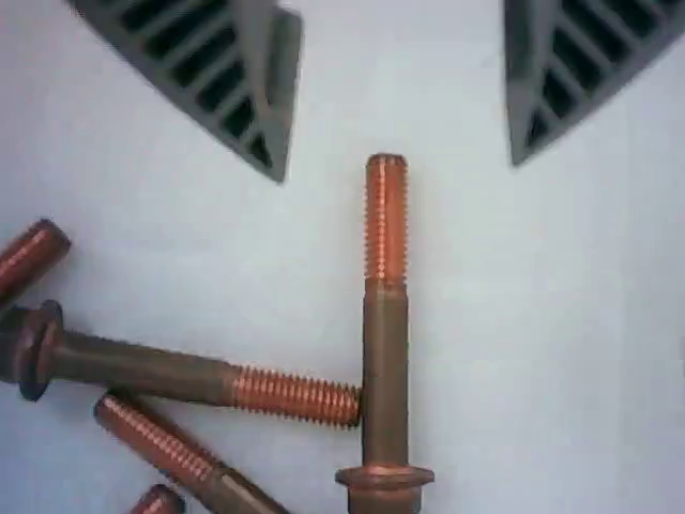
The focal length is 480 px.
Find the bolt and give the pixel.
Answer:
[385,322]

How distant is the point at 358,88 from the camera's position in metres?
0.236

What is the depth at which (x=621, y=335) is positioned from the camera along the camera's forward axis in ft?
0.744

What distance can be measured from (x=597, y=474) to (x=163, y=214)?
0.793 ft

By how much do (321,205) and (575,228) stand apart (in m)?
0.121

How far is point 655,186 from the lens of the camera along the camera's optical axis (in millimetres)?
226

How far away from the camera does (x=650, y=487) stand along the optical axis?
225mm

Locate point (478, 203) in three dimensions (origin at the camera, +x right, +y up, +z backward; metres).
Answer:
(0.066, 0.025, -0.232)

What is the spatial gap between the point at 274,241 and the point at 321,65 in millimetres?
88

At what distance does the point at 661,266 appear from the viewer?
22.5 cm

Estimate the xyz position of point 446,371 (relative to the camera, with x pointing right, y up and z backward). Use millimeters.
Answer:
(50, -55, -233)

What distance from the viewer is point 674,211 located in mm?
225

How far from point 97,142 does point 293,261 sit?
112mm

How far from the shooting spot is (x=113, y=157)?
23.8 centimetres

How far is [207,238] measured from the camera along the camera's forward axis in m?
0.238
